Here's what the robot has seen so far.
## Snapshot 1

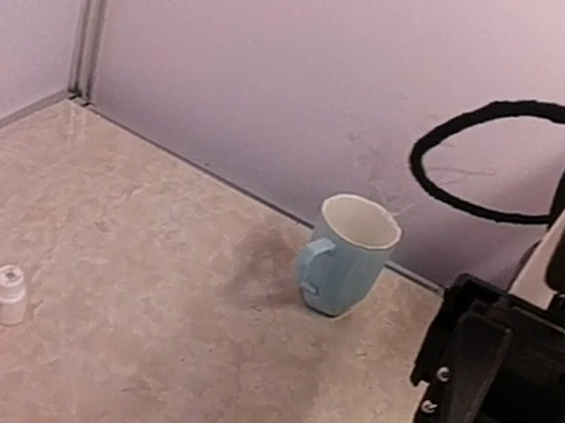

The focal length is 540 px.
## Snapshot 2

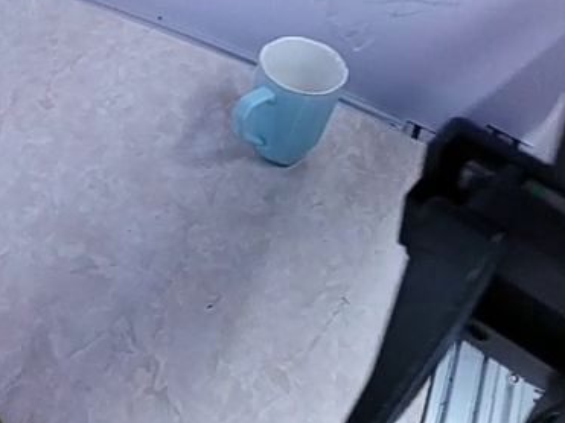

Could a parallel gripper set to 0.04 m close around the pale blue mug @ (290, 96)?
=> No
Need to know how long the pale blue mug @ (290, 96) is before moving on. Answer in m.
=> 0.126 m
